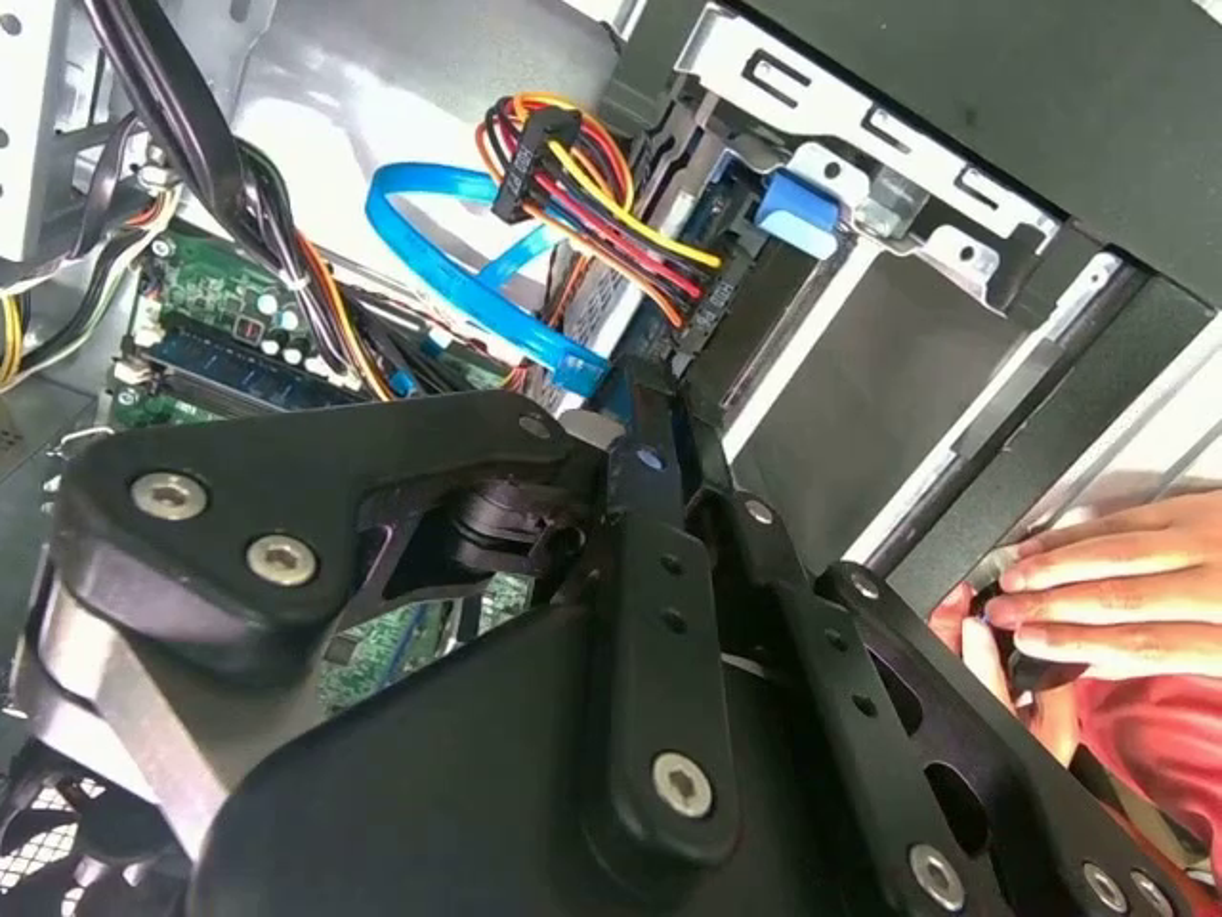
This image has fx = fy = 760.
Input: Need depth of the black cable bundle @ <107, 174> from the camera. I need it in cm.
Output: 21.3 cm
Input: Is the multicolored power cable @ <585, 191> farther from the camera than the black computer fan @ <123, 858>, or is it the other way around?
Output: the black computer fan
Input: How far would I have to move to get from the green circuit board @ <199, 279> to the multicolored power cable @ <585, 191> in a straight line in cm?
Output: 21.2 cm
